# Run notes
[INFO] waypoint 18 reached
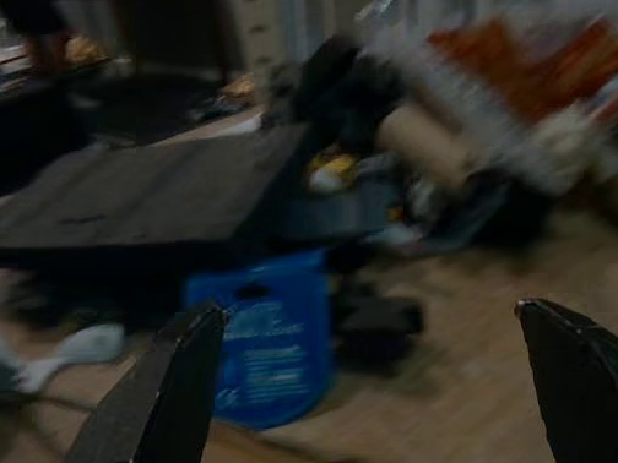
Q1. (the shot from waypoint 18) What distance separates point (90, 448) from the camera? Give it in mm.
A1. 67mm.

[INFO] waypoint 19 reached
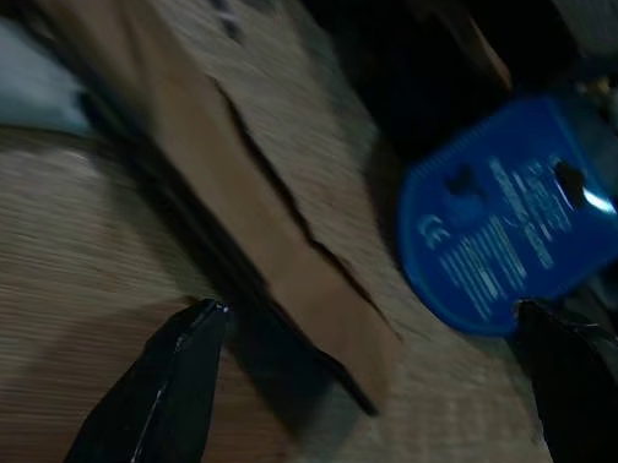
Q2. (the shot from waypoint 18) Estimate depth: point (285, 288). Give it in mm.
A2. 248mm.

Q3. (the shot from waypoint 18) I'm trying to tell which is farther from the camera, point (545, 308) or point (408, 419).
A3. Point (408, 419).

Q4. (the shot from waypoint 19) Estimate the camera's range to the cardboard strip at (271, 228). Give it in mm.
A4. 113mm.

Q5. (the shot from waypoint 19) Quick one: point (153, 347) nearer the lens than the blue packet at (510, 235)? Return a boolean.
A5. True

